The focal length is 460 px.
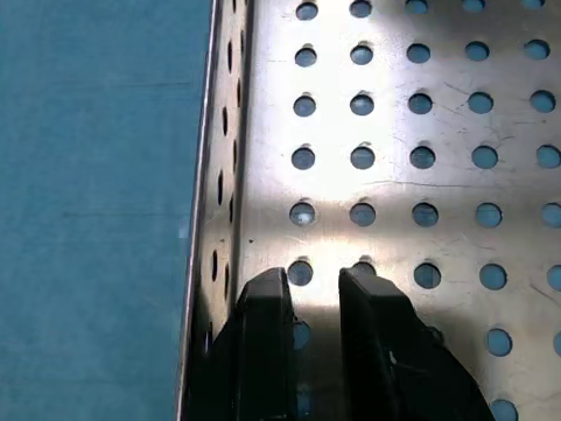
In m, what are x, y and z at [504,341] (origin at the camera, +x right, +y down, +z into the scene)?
(0.056, 0.033, 0.115)

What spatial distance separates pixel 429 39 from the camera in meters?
0.144

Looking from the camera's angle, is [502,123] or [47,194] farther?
[502,123]

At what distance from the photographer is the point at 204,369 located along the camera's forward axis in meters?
0.070

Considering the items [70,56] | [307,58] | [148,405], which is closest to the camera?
[148,405]

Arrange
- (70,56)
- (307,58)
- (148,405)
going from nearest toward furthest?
(148,405) → (70,56) → (307,58)

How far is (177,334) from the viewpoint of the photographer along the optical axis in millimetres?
87

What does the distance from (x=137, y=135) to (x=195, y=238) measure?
2.8 centimetres

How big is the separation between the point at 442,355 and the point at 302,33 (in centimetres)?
10.8

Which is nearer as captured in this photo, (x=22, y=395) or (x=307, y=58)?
(x=22, y=395)

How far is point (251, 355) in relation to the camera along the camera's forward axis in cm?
6.7

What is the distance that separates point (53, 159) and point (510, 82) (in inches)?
4.96

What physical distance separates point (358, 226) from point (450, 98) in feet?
0.156

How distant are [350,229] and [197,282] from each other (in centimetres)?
4.9

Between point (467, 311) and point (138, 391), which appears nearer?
point (138, 391)

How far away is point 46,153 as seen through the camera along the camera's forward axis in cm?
10.3

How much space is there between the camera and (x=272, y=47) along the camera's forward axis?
0.141 metres

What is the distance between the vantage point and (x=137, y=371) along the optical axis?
0.279 ft

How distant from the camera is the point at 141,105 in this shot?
0.348 ft

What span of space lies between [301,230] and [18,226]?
0.226ft

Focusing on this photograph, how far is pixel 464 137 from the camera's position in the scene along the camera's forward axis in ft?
0.437

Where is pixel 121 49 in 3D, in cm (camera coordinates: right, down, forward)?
(-3.8, -3.9, 11.2)

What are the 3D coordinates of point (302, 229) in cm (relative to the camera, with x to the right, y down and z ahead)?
(0.6, 0.5, 12.6)
